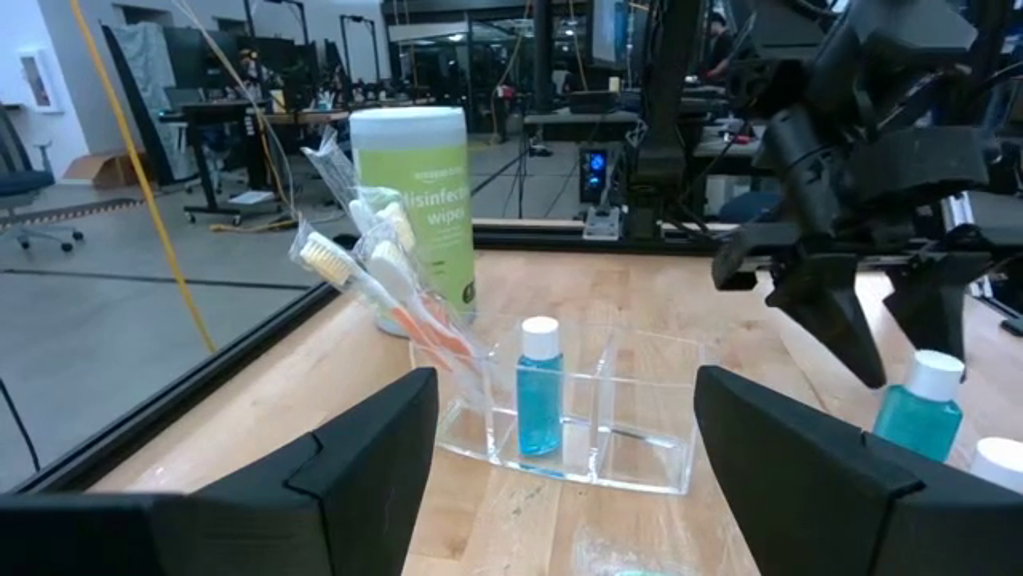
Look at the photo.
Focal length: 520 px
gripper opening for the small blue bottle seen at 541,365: 28 mm.
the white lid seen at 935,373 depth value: 243 mm.
